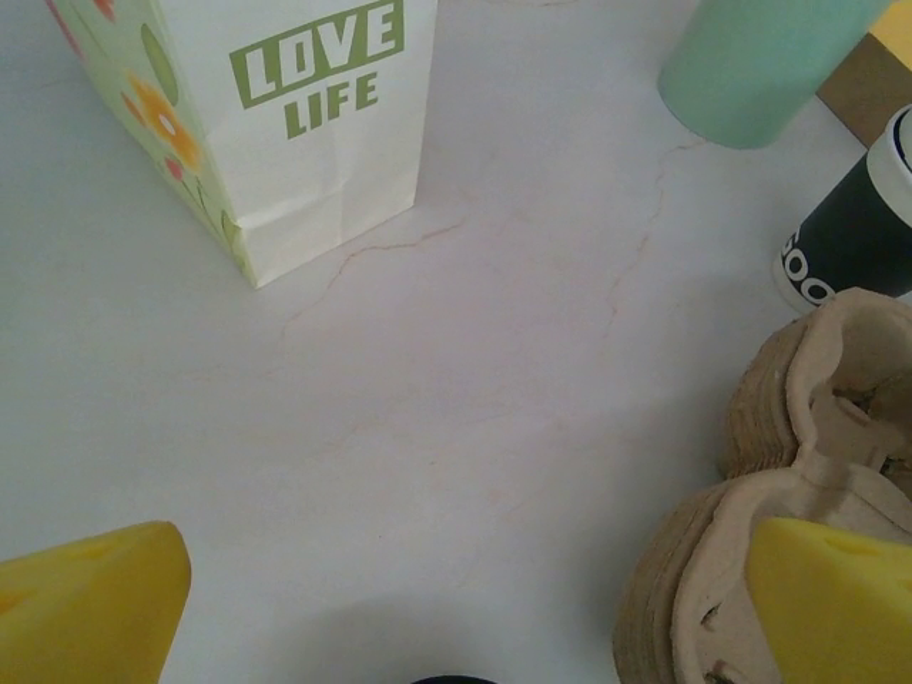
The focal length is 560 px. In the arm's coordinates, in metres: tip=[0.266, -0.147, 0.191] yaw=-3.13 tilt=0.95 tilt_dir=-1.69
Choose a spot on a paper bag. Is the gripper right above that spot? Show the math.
Paper bag: at (277, 110)
Spot straight below the gripper: (394, 606)
Offset right in the picture ≈ -0.062 m
Offset up in the picture ≈ 0.172 m
Picture right, in the arm's axes = (cos(yaw), sin(yaw)) = (cos(-3.13), sin(-3.13)) = (-1.000, -0.012)
Picture up, in the arm's axes = (-sin(yaw), cos(yaw)) = (0.012, -1.000)
Move = offset right * picture right + offset up * picture up = -0.062 * (-1.000, -0.012) + 0.172 * (0.012, -1.000) = (0.064, -0.171) m
Goal = tip + move = (0.266, -0.147) + (0.064, -0.171) = (0.330, -0.318) m
Distance to move = sqrt(0.064^2 + (-0.171)^2) = 0.183 m
Lined up (within 0.02 m)? 0.183 >= 0.02, so no
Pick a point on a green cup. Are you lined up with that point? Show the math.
Green cup: at (751, 60)
Spot straight below the gripper: (394, 606)
Offset right in the picture ≈ 0.213 m
Offset up in the picture ≈ 0.319 m
Picture right, in the arm's axes = (cos(yaw), sin(yaw)) = (cos(-3.13), sin(-3.13)) = (-1.000, -0.012)
Picture up, in the arm's axes = (-sin(yaw), cos(yaw)) = (0.012, -1.000)
Move = offset right * picture right + offset up * picture up = 0.213 * (-1.000, -0.012) + 0.319 * (0.012, -1.000) = (-0.209, -0.322) m
Goal = tip + move = (0.266, -0.147) + (-0.209, -0.322) = (0.057, -0.469) m
Distance to move = sqrt((-0.209)^2 + (-0.322)^2) = 0.384 m
Lined up (within 0.02 m)? 0.384 >= 0.02, so no
